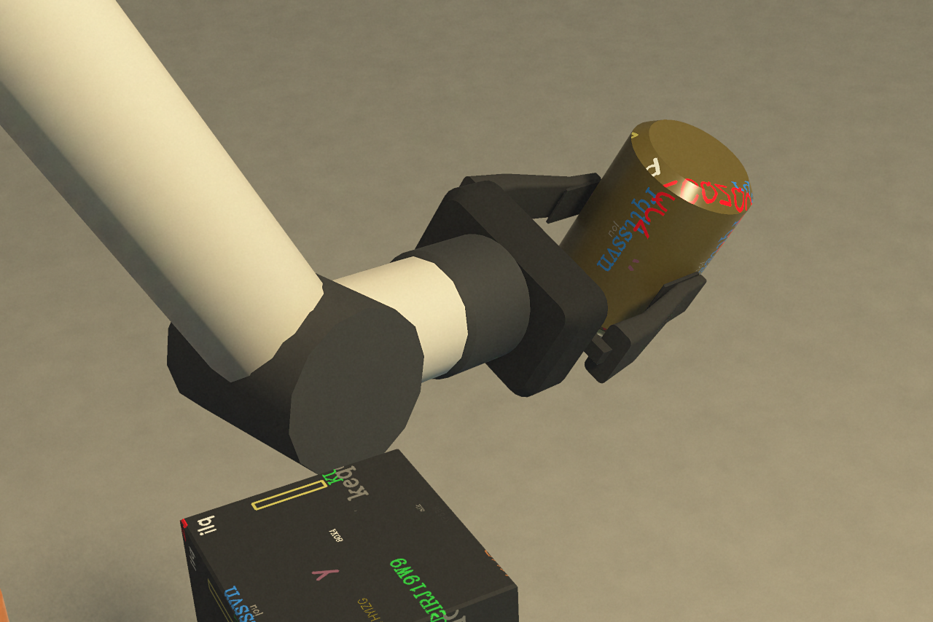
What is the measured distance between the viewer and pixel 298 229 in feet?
8.045

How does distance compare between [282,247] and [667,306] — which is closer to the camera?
[282,247]

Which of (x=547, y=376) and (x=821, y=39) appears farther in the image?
(x=821, y=39)

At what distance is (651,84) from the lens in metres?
2.971

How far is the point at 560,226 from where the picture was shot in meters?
2.423

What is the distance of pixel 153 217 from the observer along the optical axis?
0.455m

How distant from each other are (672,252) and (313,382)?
23.5cm

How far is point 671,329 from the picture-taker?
211.4cm

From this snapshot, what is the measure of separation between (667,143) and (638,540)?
1.083 meters

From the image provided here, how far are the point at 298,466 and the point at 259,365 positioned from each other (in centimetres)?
136.8

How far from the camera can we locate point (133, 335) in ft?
7.103

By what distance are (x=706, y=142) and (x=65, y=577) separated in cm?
120.6

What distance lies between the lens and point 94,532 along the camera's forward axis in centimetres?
175.5

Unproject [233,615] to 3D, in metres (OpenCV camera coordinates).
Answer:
(-0.061, 0.079, 0.381)

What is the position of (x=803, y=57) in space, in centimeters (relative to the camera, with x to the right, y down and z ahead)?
(70.6, -53.0, 306.7)

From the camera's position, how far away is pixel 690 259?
0.682 meters

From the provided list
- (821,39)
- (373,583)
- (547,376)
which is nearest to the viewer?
(373,583)
